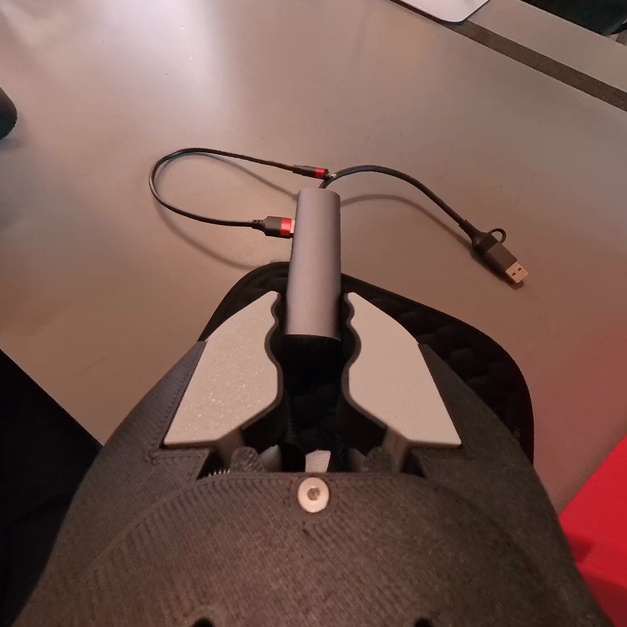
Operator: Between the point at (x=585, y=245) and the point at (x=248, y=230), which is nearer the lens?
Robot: The point at (x=248, y=230)
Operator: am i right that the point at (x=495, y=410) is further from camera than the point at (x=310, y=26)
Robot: No
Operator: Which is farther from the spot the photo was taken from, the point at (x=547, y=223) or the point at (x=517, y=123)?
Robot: The point at (x=517, y=123)
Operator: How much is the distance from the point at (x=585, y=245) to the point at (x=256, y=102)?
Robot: ~31.2 cm
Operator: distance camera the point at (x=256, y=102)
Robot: ~24.4 cm
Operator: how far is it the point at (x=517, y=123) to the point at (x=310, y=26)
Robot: ~26.1 cm
